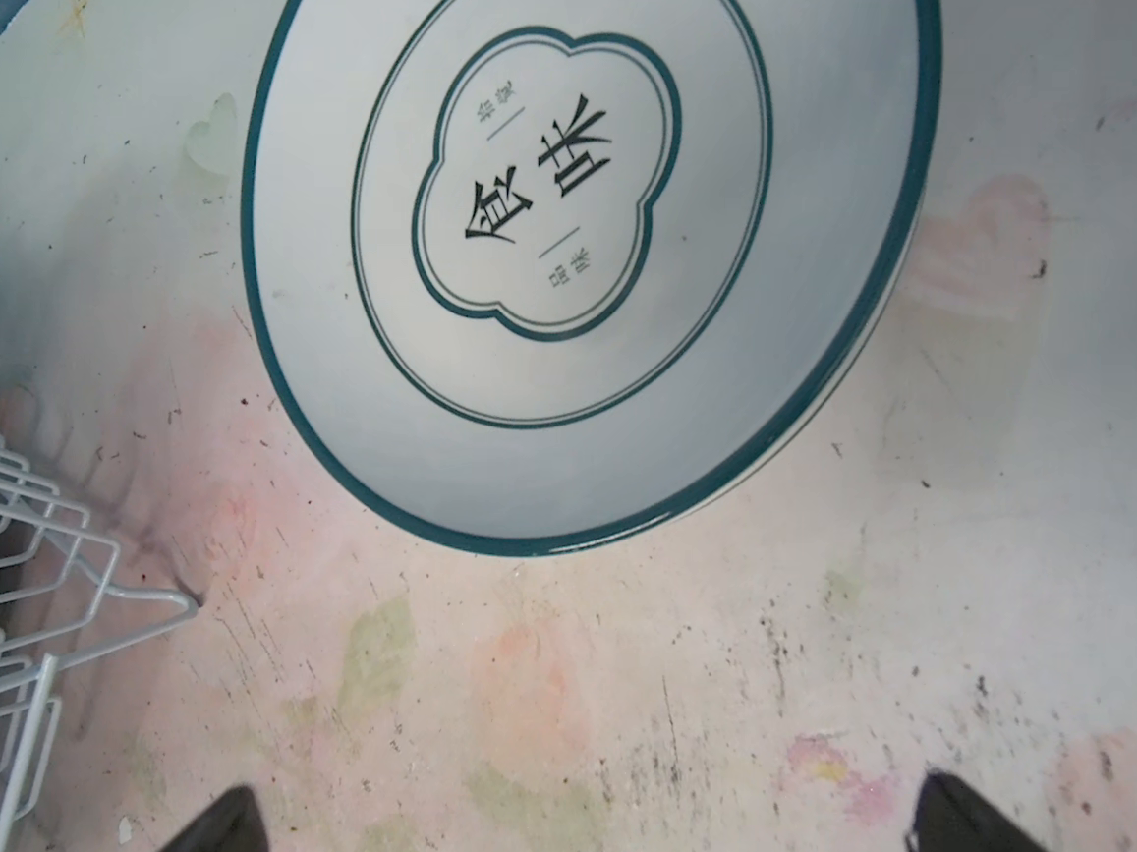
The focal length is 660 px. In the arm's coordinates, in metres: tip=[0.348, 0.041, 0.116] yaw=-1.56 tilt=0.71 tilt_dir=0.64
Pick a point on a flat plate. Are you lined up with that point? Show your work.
Flat plate: pixel (594, 176)
Going straight down, the gripper lands at: (740, 659)
Gap right in the picture ≈ -0.034 m
Gap up in the picture ≈ 0.129 m
Picture right, in the arm's axes = (cos(yaw), sin(yaw)) = (cos(-1.56), sin(-1.56)) = (0.011, -1.000)
Picture up, in the arm's axes = (-sin(yaw), cos(yaw)) = (1.000, 0.011)
Move = gap right × picture right + gap up × picture up = -0.034 × (0.011, -1.000) + 0.129 × (1.000, 0.011) = (0.129, 0.035) m
Target = tip + move = (0.348, 0.041) + (0.129, 0.035) = (0.477, 0.076) m
Length of the move = √(0.129² + 0.035²) = 0.134 m
Lined up (within 0.02 m)? 0.134 ≥ 0.02, so no
